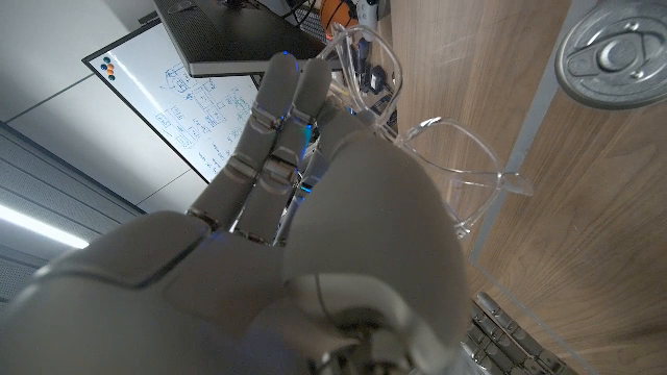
Operator: Can you tell how far the point at <258, 230> is from the camera?
[A] 63 millimetres
[B] 98 millimetres
Robot: [B]
Operator: Can you tell how far the point at <587, 95> is from the camera?
[A] 84 millimetres
[B] 168 millimetres
Robot: [B]
Operator: Can you tell how far the point at <263, 214> is from the camera?
[A] 147 millimetres
[B] 218 millimetres
[C] 99 millimetres
Robot: [C]
Operator: Can you tell how far the point at <118, 42> is from the camera?
[A] 441 millimetres
[B] 765 millimetres
[C] 1326 millimetres
Robot: [C]
Operator: Can you tell how far the point at <568, 307> is from the camera?
[A] 766 millimetres
[B] 438 millimetres
Robot: [B]
Operator: Can you tell how far the point at <241, 61> is from the camera?
[A] 972 millimetres
[B] 463 millimetres
[C] 2039 millimetres
Robot: [B]
